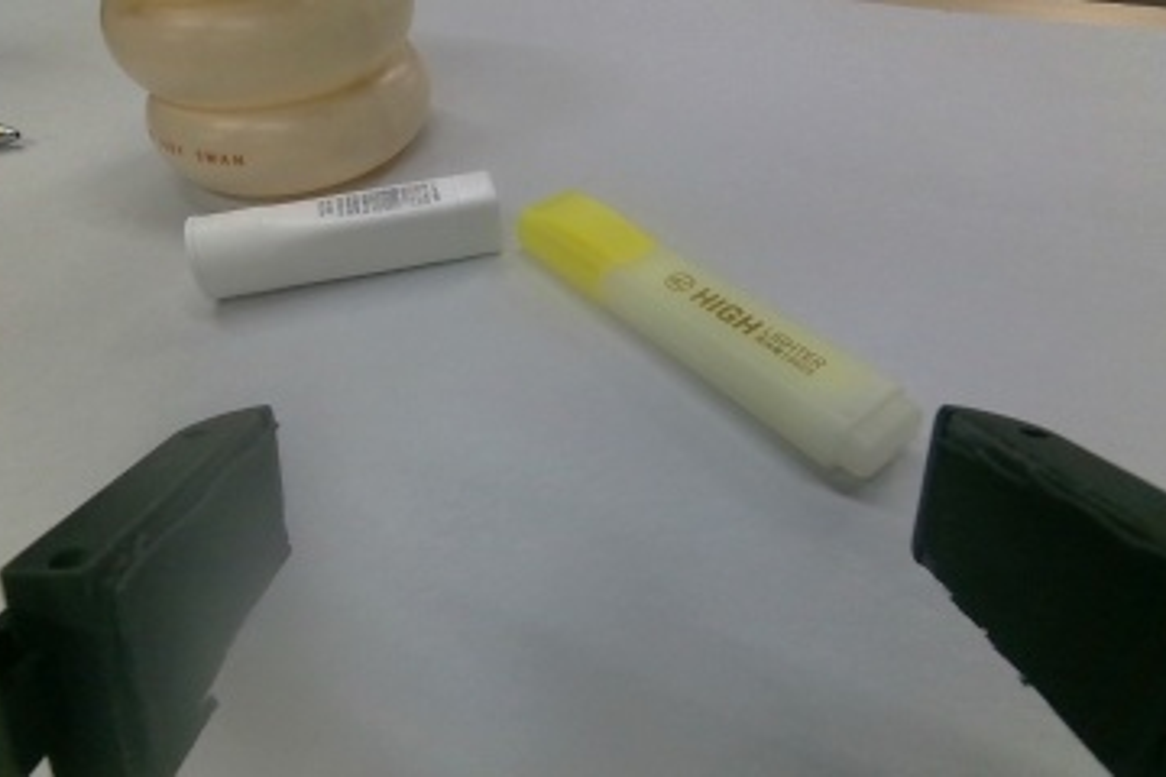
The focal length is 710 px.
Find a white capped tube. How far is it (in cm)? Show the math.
Position in the image: (341, 231)
Opposite edges: (191, 261), (498, 210)
Size in pixels = sqrt((498 - 191)**2 + (261 - 210)**2) = 311 px
Physical size ~ 8.6 cm
Depth = focal length * physical size / size in pixels = 710 * 8.6 / 311 = 19.6 cm
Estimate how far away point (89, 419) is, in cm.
17.8
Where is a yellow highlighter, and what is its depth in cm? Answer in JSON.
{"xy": [730, 331], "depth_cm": 16.4}
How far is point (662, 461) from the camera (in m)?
0.15
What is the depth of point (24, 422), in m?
0.18
